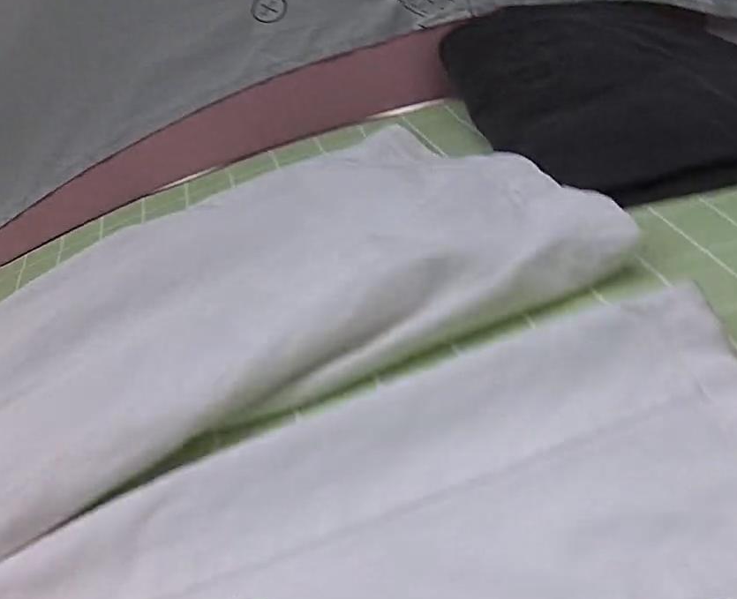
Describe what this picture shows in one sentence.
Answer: White fabric lies on a green surface with white grid lines, with a dark piece of fabric at the top right and a grey sheet-like material with printed symbols along the top left.
What depth does the camera see the folded black garment at (639, 101) at (metres)?
Answer: Roughly 0.416 m
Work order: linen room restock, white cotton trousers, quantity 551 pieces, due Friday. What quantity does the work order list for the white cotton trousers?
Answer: 551 pieces
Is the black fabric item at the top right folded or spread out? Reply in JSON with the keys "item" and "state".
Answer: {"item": "black fabric item", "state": "folded"}
Report the depth value at point (654, 301). In metres, please.
Answer: Roughly 0.265 m
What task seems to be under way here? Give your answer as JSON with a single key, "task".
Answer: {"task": "folding laundry"}
